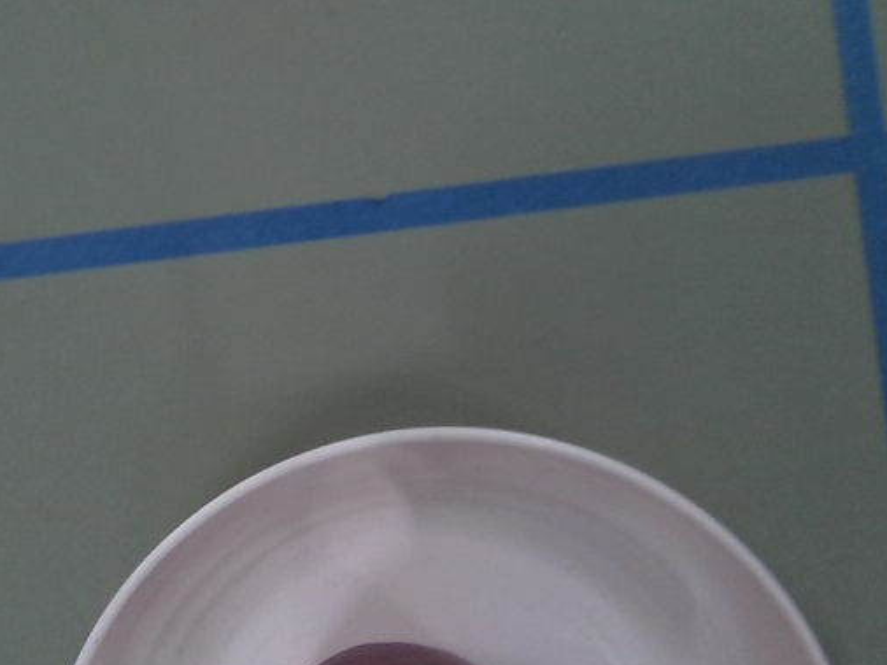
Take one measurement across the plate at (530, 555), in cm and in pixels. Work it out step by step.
Actual size ≈ 17.3 cm
Opposite edges: (95, 627), (807, 627)
Size in the image = 807 − 95 = 712 px
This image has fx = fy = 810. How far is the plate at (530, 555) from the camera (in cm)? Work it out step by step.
Depth = focal length × actual size ÷ size in the image = 810 × 17.3 ÷ 712 = 19.7 cm
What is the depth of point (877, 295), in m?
0.219
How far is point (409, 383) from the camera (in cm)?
22.3
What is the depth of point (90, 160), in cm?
22.2
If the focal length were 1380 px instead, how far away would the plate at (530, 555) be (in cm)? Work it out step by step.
Depth = focal length × actual size ÷ size in the image = 1380 × 17.3 ÷ 712 = 33.5 cm
